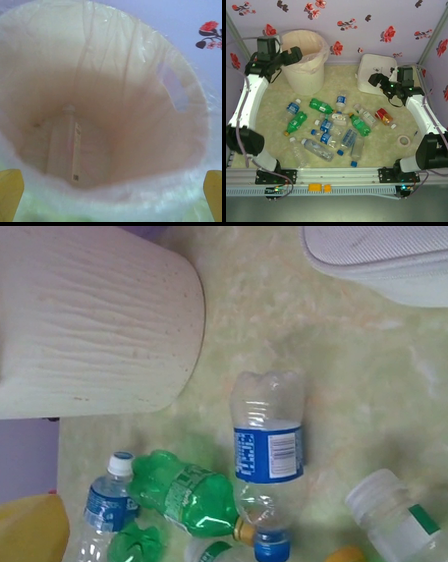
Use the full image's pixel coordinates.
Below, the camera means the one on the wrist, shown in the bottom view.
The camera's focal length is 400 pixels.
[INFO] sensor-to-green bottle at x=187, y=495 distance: 37.0 cm.
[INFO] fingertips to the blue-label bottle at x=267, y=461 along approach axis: 17.6 cm.
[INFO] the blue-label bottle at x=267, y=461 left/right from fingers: Right: 0.7 cm.
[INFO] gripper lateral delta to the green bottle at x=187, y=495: Left: 6.6 cm.
